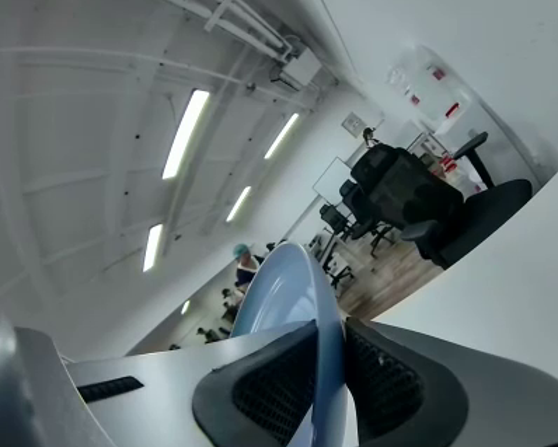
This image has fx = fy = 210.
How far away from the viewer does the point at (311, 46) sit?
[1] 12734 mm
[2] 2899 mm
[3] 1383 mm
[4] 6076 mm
2
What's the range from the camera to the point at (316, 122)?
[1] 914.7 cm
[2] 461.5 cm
2
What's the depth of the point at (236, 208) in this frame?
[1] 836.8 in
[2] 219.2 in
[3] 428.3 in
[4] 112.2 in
2
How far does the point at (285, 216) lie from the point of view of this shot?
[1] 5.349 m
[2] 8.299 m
1
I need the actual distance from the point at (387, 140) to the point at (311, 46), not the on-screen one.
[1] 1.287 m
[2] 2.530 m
2
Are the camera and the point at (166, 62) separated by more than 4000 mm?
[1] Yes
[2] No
2
